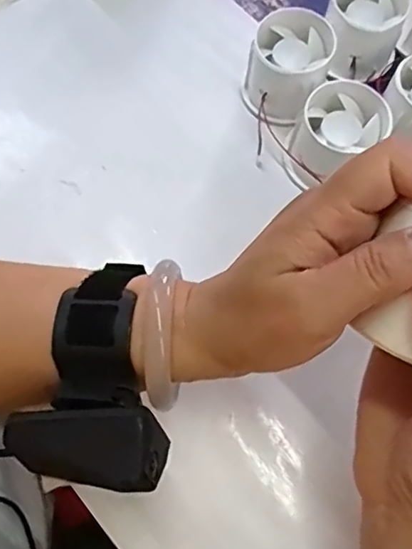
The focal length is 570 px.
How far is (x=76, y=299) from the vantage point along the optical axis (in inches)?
10.16

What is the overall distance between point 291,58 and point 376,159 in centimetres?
17.2

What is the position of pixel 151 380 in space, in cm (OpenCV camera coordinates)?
(-2.5, 4.7, 25.8)

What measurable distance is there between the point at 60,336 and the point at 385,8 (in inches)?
11.76

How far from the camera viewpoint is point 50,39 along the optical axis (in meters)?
0.388

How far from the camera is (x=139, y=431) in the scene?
0.240m

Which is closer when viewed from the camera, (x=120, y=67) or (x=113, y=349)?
(x=113, y=349)

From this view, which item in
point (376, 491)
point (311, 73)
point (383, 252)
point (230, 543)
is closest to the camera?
point (383, 252)

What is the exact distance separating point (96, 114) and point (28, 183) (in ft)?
0.213

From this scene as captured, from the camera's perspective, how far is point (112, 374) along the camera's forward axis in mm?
254

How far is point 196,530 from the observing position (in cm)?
29.7

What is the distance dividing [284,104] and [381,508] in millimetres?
240

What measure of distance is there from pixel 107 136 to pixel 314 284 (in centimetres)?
21.8

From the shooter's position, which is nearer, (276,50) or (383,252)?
(383,252)

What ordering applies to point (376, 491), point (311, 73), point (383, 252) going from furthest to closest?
point (311, 73) → point (376, 491) → point (383, 252)

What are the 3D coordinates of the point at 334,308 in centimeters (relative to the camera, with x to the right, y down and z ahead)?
(4.7, 1.2, 20.8)

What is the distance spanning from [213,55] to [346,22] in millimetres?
96

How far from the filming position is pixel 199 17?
408 millimetres

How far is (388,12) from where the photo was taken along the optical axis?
0.369 m

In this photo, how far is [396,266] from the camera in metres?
0.202

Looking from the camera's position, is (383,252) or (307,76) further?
(307,76)

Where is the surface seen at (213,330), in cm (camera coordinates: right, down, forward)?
(0.3, 2.2, 23.3)

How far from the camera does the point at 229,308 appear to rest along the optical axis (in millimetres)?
229
